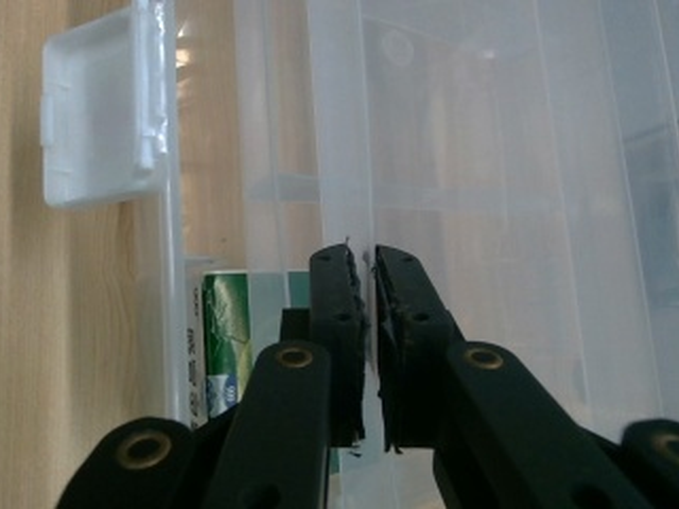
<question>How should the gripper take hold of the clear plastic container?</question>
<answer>Gently pinch its thin upper edge</answer>
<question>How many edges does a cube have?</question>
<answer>A cube has twelve edges.</answer>
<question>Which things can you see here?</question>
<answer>clear plastic container, white latch, green printed packet, black gripper, wooden surface</answer>
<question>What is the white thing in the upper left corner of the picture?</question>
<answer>a white plastic latch</answer>
<question>how far is the surface at (x=5, y=238) from the green printed packet seen at (x=225, y=340) in real life
(in centimetres) Number only.</question>
<answer>11.7</answer>
<question>The surface at (x=81, y=200) or the surface at (x=124, y=215): which one is nearer the camera?</question>
<answer>surface at (x=81, y=200)</answer>
<question>how much farther is the surface at (x=132, y=382) compared to the green printed packet seen at (x=225, y=340)
(in centimetres) Number only.</question>
<answer>5.0</answer>
